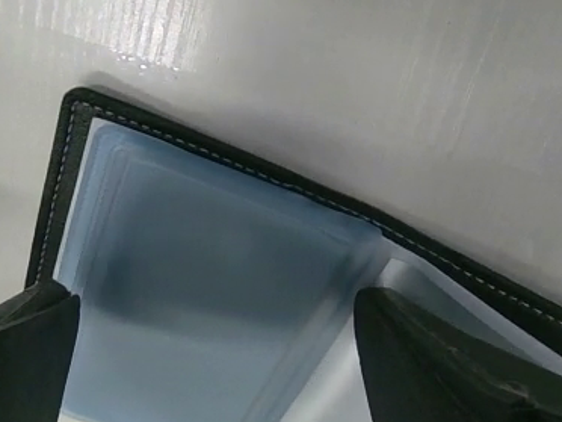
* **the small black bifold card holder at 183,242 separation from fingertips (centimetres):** 1.6
